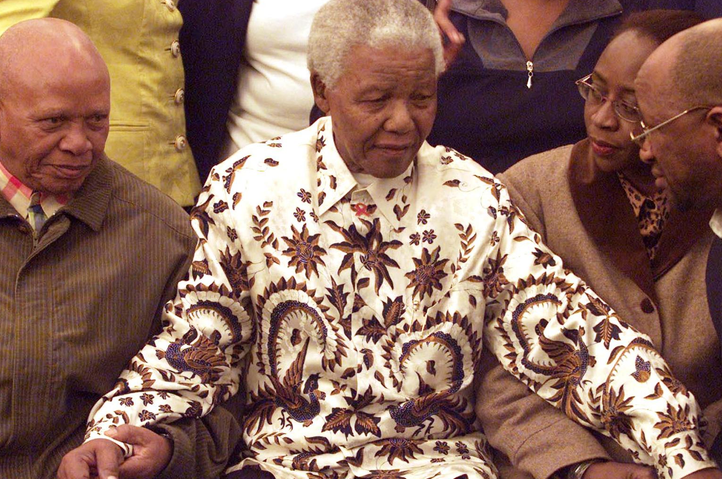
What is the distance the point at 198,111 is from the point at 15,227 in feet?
3.67

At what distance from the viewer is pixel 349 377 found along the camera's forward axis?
2710mm

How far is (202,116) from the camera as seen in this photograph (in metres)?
3.70

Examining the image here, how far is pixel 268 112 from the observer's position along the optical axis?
3.66 meters

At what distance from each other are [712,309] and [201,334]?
4.05 ft

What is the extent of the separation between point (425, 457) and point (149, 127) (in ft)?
4.53

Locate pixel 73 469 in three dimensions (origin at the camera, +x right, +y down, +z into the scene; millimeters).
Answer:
(-645, 515, 2502)

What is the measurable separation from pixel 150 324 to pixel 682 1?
177 cm

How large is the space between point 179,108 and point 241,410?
1.12 metres

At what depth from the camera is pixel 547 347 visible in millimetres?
2754

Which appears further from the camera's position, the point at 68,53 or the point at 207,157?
the point at 207,157

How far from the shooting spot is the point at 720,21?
7.96 feet

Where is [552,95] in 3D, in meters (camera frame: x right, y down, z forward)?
(0.56, -0.42, 3.24)

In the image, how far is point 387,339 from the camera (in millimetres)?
2730

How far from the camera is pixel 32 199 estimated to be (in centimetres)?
274

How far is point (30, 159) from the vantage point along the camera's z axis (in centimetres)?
268

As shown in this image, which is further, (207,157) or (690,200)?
(207,157)

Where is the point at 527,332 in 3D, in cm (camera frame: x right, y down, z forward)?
(41, 23, 276)

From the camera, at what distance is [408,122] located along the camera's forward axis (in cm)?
263

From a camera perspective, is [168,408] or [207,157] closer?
[168,408]

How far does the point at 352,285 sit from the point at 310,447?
1.34 feet
